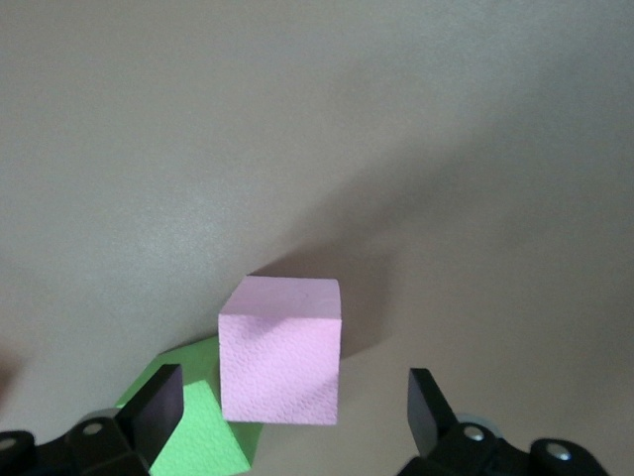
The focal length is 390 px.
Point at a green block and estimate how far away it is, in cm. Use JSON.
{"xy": [208, 445], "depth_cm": 20.9}
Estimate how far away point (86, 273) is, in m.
0.25
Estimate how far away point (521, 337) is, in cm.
24.9
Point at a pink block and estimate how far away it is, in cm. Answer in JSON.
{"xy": [278, 322], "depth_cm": 18.6}
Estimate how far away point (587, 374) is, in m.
0.25
